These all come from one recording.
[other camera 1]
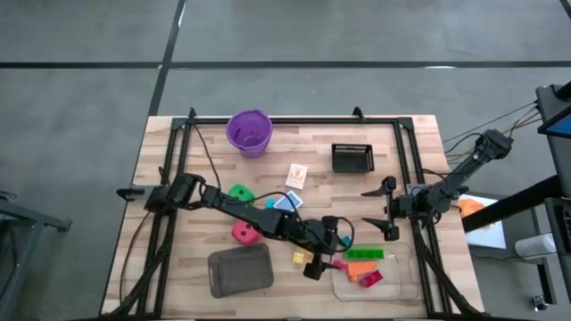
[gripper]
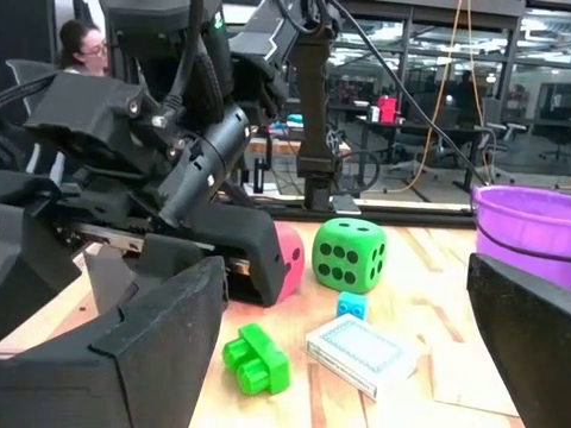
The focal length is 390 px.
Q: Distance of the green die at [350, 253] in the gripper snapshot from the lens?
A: About 486 mm
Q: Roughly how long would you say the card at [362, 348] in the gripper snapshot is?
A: About 93 mm
